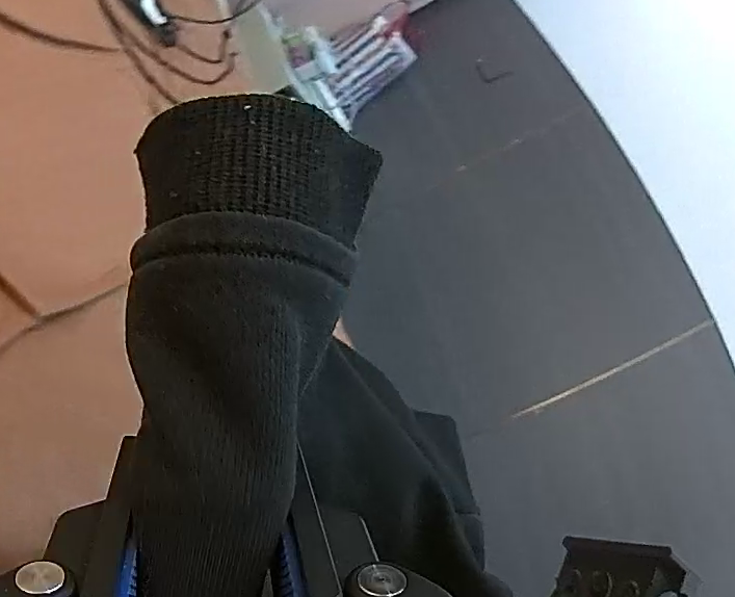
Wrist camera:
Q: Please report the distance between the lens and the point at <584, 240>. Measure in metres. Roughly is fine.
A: roughly 1.72 metres
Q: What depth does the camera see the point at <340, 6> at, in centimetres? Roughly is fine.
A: roughly 187 centimetres
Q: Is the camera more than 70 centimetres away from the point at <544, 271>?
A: yes
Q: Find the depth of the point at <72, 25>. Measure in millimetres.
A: roughly 541 millimetres
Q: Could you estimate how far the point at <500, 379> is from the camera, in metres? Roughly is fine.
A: roughly 1.67 metres
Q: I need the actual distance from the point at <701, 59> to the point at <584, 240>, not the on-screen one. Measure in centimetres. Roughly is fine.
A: roughly 76 centimetres
